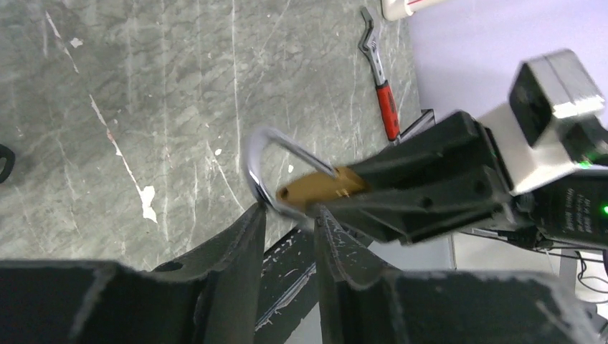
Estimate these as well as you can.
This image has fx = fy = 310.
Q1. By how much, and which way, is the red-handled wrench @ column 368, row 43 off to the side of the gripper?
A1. right 10.5cm

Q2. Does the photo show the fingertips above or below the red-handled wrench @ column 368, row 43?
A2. below

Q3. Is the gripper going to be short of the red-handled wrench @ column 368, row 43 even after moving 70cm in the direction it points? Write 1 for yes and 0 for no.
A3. 0

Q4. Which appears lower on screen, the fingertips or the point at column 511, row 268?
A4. the point at column 511, row 268

